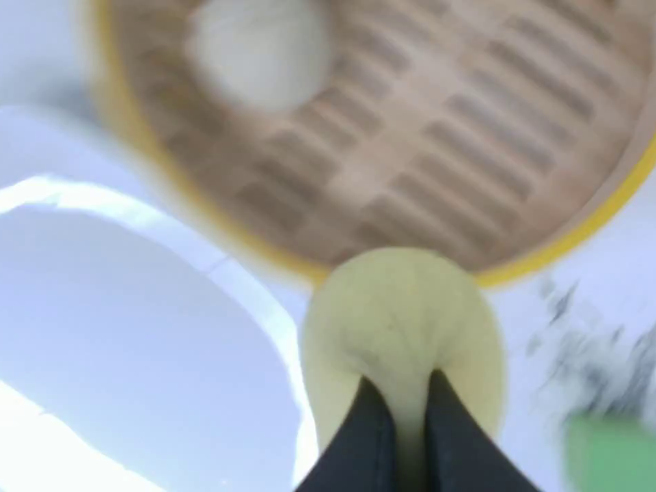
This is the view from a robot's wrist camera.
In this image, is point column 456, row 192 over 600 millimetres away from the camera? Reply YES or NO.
NO
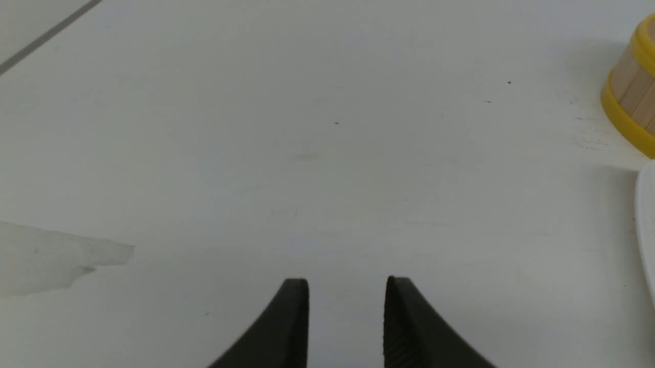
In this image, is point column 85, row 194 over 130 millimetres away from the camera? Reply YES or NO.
YES
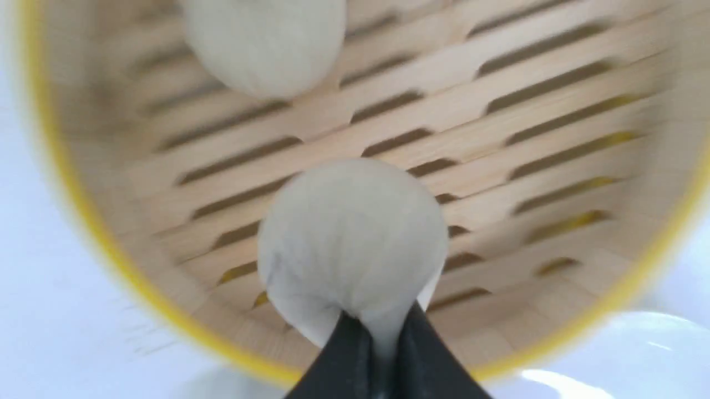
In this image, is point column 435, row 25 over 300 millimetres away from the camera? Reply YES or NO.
NO
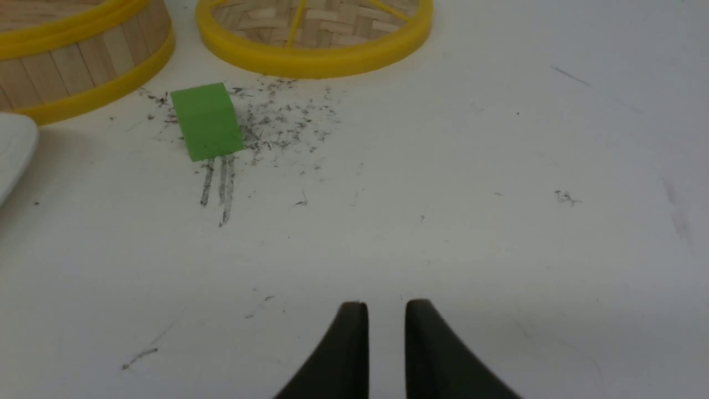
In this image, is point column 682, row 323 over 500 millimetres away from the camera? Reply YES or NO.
NO
